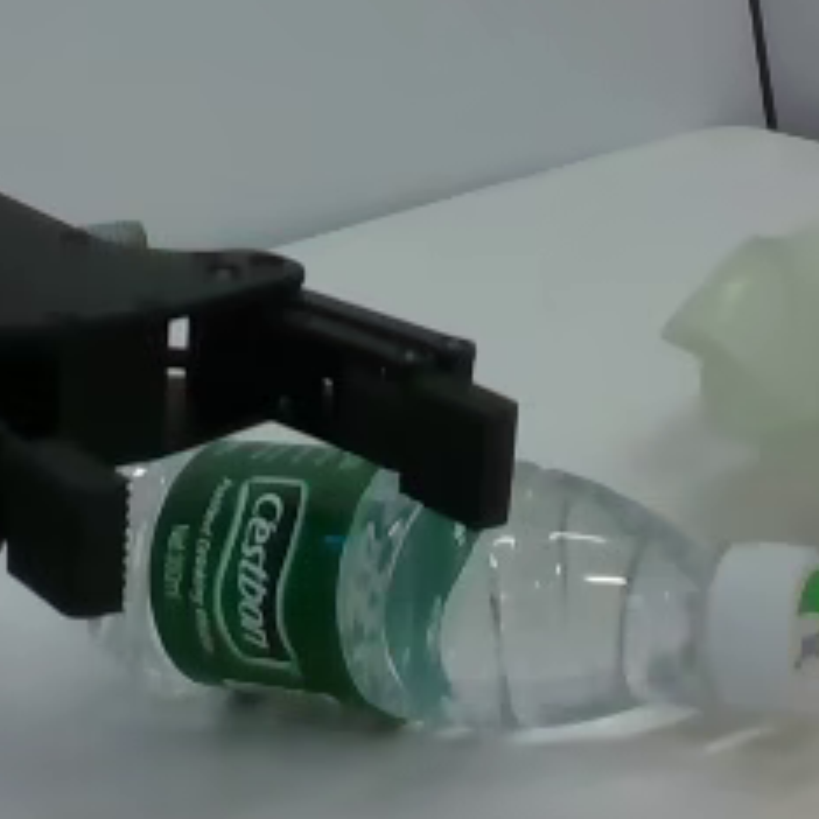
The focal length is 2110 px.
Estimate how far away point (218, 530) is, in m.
0.486
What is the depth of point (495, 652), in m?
0.448
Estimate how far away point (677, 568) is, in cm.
43.9
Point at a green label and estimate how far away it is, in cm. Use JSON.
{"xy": [257, 516], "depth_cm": 48.1}
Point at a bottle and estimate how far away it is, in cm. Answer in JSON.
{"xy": [288, 575], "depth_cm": 46.9}
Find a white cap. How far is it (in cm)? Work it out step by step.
Pixel: (771, 596)
Opposite edges: (773, 544), (773, 712)
Span in pixels = 712 − 544 = 168 px
Real span ≈ 3.3 cm
Depth = focal length × real span / span in pixels = 2110 × 3.3 / 168 = 41.4 cm
